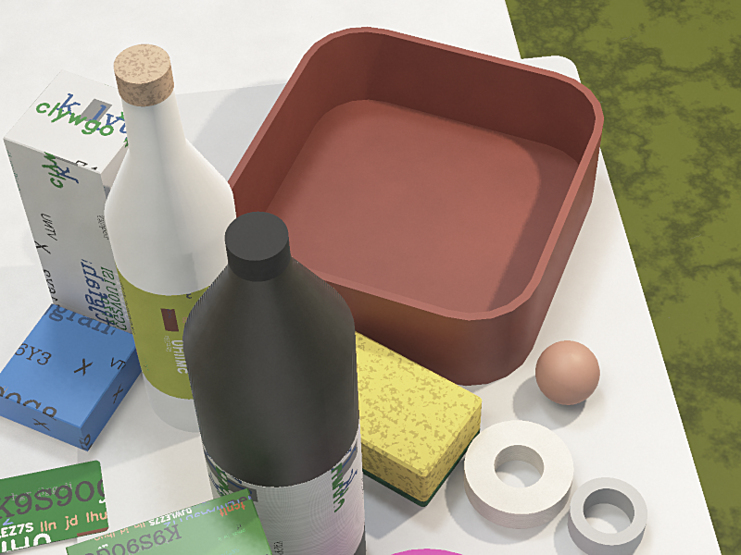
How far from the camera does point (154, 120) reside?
0.81 metres

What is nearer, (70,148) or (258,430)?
(258,430)

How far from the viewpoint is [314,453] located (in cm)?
79.2

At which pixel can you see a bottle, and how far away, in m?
[163, 228], 0.859 m

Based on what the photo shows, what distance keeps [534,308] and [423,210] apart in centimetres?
15.4

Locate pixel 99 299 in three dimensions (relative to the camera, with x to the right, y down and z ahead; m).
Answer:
(-0.182, 0.015, 1.020)

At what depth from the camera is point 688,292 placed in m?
1.86

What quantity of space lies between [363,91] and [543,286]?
10.39 inches

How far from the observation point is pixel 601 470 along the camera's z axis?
0.99m

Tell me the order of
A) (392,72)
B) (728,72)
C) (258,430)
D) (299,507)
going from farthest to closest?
(728,72)
(392,72)
(299,507)
(258,430)

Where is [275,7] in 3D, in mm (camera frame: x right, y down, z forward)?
(-80, -227, 1277)

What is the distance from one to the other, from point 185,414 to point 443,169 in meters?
0.29

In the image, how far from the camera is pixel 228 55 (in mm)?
1242

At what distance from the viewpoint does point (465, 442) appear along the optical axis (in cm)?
98.6

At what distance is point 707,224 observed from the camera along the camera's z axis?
1932 millimetres

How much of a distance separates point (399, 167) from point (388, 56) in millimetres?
85

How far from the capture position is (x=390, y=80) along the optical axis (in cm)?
117.6

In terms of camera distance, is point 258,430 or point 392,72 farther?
point 392,72
